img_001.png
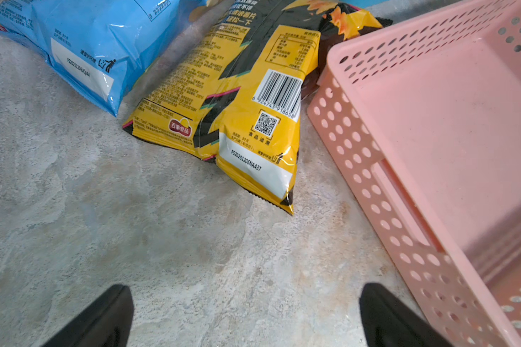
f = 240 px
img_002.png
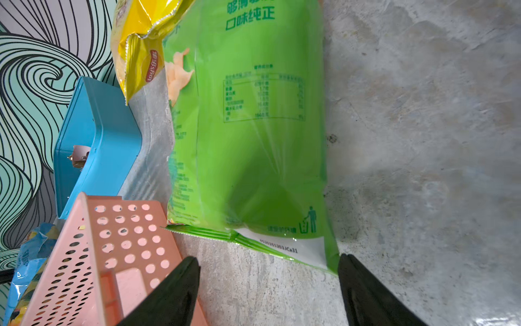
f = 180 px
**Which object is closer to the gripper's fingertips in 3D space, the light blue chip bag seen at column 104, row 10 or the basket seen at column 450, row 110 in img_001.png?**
light blue chip bag

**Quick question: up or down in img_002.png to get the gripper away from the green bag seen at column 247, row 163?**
down

